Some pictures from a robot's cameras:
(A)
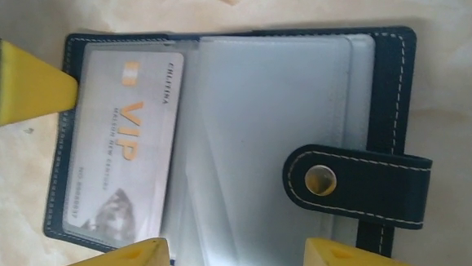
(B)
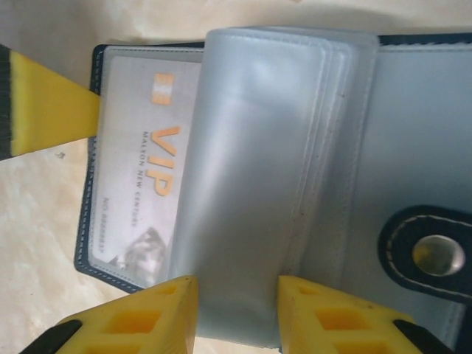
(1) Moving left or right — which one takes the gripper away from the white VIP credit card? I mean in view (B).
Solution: Right
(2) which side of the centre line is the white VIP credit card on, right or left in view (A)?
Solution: Left
